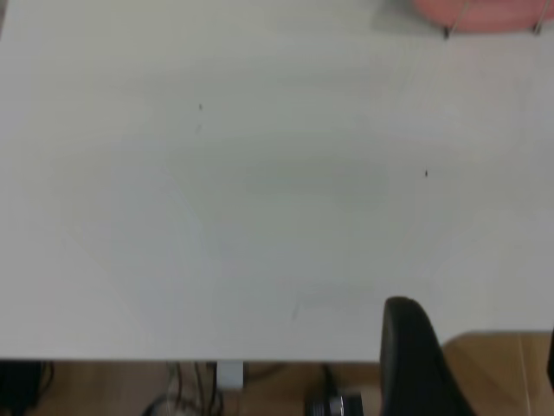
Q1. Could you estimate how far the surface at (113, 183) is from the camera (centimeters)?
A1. 45.4 cm

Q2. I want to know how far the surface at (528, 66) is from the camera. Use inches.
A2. 17.6 in

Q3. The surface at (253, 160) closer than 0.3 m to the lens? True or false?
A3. false

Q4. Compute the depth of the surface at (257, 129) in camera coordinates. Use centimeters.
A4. 45.7 cm

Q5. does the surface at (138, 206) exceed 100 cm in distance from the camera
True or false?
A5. false

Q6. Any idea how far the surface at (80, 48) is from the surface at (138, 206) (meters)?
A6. 0.172 m

